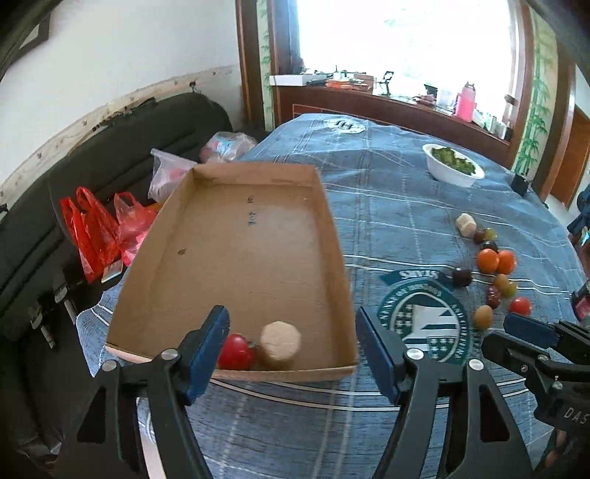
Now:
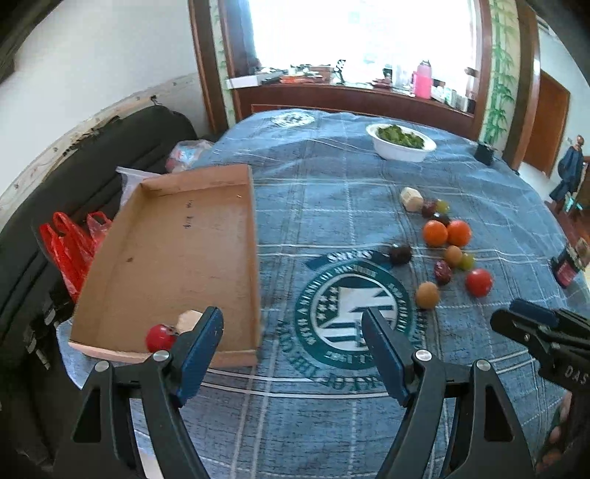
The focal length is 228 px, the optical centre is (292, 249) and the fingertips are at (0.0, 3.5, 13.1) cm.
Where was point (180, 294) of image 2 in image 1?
[250, 297]
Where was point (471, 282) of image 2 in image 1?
[514, 309]
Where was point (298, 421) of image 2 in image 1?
[381, 433]
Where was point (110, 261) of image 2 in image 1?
[158, 251]
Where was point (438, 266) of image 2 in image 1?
[490, 291]
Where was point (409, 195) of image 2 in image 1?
[466, 221]
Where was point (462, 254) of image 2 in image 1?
[509, 282]
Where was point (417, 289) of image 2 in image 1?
[475, 311]
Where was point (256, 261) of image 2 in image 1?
[344, 271]
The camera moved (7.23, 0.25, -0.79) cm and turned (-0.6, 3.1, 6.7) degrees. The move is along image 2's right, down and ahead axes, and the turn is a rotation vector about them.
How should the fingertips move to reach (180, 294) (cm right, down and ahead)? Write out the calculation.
Same point in image 1: (250, 297)
Lens distortion: too large to triangulate
Estimated depth ~ 21.7 cm
Right of the camera ~ -11.8 cm
Down from the camera ~ 4.7 cm
From the fingertips = (right, down, depth) - fingertips = (-11.8, 4.7, 21.7) - (0.0, 3.5, 13.1) = (-11.8, 1.2, 8.6) cm
Between the fingers? no
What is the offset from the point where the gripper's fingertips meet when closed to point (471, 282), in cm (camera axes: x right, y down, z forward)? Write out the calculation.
Same point in image 1: (514, 309)
Lens distortion: too large to triangulate
Estimated depth ~ 19.4 cm
Right of the camera ~ 19.9 cm
Down from the camera ~ 3.7 cm
From the fingertips = (right, down, depth) - fingertips = (19.9, 3.7, 19.4) - (0.0, 3.5, 13.1) = (19.9, 0.2, 6.3) cm
Between the fingers? no
